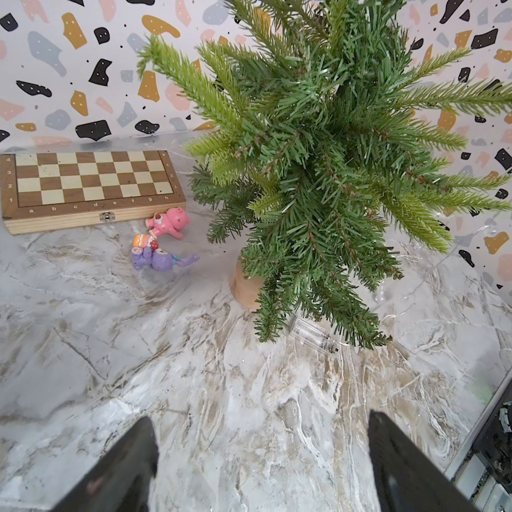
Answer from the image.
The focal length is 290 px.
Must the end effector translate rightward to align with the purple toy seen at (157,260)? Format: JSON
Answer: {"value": false}
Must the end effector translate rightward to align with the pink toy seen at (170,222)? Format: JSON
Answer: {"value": false}
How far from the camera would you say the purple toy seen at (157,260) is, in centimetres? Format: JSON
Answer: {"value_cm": 40.7}
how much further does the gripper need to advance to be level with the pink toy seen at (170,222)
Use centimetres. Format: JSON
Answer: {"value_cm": 37.3}
